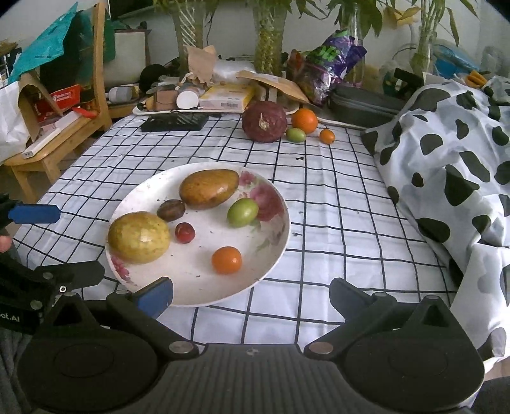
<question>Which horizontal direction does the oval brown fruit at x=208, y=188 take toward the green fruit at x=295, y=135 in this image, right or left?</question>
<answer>Right.</answer>
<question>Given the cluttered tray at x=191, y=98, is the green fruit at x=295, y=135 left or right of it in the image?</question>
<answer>Right.</answer>
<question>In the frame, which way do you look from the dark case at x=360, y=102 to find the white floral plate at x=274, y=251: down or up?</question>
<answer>Down.</answer>
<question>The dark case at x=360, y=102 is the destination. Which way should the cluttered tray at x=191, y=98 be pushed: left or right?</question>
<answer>Right.</answer>
